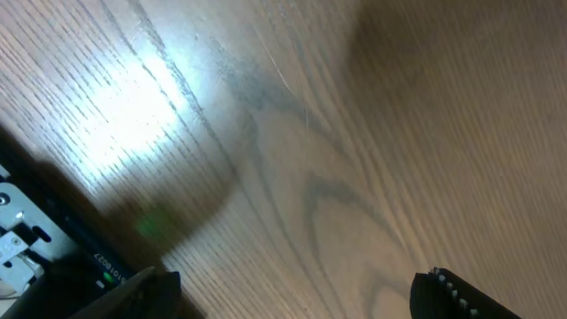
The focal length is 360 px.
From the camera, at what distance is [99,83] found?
0.26 m

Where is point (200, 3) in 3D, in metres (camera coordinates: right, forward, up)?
(-0.054, 0.237, 0.102)

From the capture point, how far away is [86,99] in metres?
0.26

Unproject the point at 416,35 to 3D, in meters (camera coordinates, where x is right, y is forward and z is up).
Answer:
(0.092, 0.244, 0.086)

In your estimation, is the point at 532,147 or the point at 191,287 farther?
the point at 191,287

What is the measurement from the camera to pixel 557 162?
279 millimetres

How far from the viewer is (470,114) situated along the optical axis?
0.26 m

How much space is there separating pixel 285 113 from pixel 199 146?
6.9 cm

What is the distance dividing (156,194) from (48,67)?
11.5 cm

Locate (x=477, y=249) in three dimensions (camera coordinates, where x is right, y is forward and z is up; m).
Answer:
(0.172, 0.308, -0.080)

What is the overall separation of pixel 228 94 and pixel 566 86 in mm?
251

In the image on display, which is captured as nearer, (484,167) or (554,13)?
(554,13)

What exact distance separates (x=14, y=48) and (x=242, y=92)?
0.15 meters

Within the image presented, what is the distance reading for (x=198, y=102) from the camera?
0.26 m

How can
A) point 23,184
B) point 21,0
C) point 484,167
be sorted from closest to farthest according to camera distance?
point 21,0 < point 23,184 < point 484,167

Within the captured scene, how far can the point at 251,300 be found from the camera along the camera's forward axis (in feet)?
1.07

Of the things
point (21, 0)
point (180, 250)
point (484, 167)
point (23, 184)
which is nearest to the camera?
point (21, 0)

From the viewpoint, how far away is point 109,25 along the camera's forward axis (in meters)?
0.24

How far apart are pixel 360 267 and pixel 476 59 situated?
192 millimetres

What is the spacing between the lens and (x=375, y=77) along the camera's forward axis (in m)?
0.25

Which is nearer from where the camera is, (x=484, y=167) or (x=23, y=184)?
(x=23, y=184)

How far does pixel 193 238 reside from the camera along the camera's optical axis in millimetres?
301
